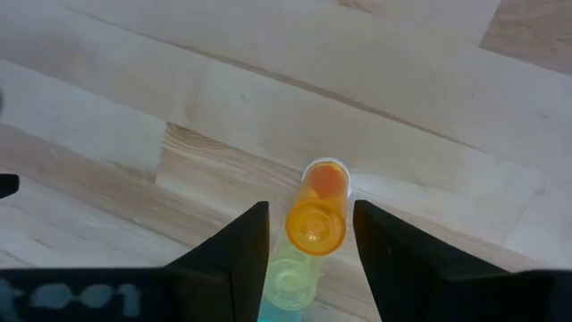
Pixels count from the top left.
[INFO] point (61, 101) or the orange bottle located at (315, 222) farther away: point (61, 101)
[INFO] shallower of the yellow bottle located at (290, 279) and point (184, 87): the yellow bottle located at (290, 279)
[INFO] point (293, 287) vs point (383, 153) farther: point (383, 153)
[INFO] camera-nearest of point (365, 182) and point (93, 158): point (365, 182)
